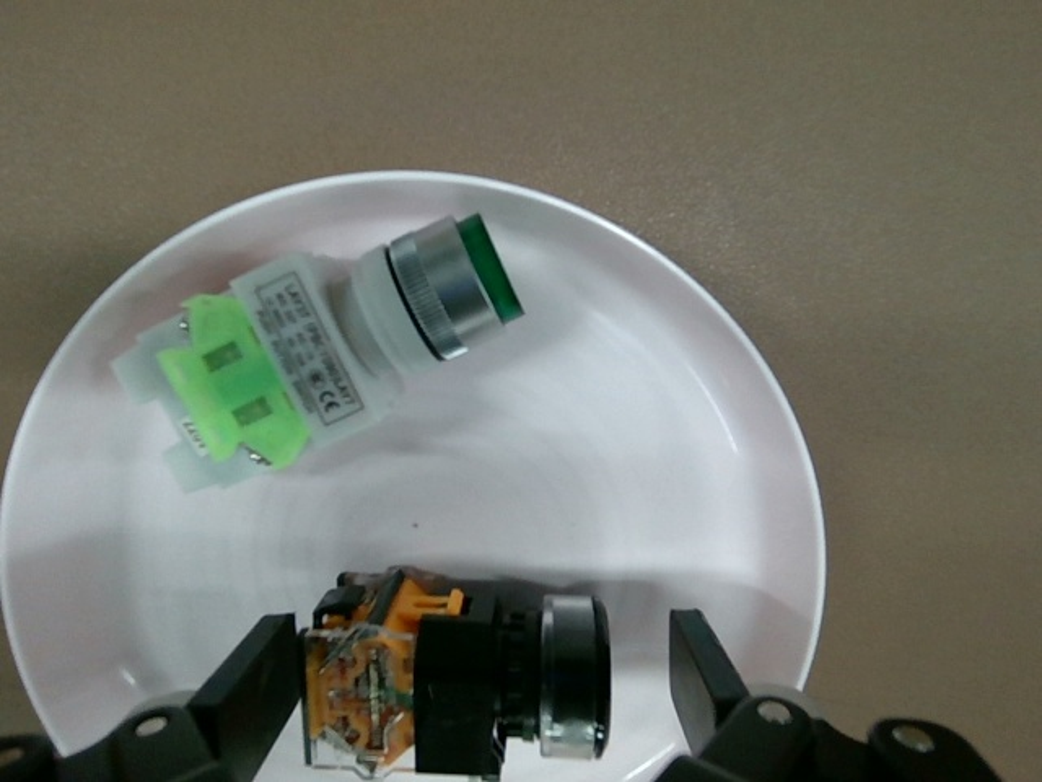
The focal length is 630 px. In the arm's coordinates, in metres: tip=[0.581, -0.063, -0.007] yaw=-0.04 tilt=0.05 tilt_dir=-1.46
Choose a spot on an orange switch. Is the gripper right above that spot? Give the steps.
Orange switch: at (456, 683)
Going straight down, the gripper lands at: (483, 623)
Error right in the image ≈ -0.004 m
Error up in the image ≈ 0.003 m
Image right, in the arm's axes = (cos(yaw), sin(yaw)) = (cos(-0.04), sin(-0.04)) = (0.999, -0.040)
Image up, in the arm's axes = (-sin(yaw), cos(yaw)) = (0.040, 0.999)
Move = error right × image right + error up × image up = -0.004 × (0.999, -0.040) + 0.003 × (0.040, 0.999) = (-0.004, 0.003) m
Goal = tip + move = (0.581, -0.063) + (-0.004, 0.003) = (0.577, -0.060) m
Distance to move = √((-0.004)² + 0.003²) = 0.005 m
Lined up (within 0.02 m)? 0.005 < 0.02, so yes
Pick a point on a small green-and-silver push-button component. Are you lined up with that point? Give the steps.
Small green-and-silver push-button component: at (318, 357)
Going straight down, the gripper lands at: (483, 623)
Error right in the image ≈ -0.029 m
Error up in the image ≈ 0.073 m
Image right, in the arm's axes = (cos(yaw), sin(yaw)) = (cos(-0.04), sin(-0.04)) = (0.999, -0.040)
Image up, in the arm's axes = (-sin(yaw), cos(yaw)) = (0.040, 0.999)
Move = error right × image right + error up × image up = -0.029 × (0.999, -0.040) + 0.073 × (0.040, 0.999) = (-0.026, 0.074) m
Goal = tip + move = (0.581, -0.063) + (-0.026, 0.074) = (0.555, 0.011) m
Distance to move = √((-0.026)² + 0.074²) = 0.078 m
Lined up (within 0.02 m)? 0.078 ≥ 0.02, so no
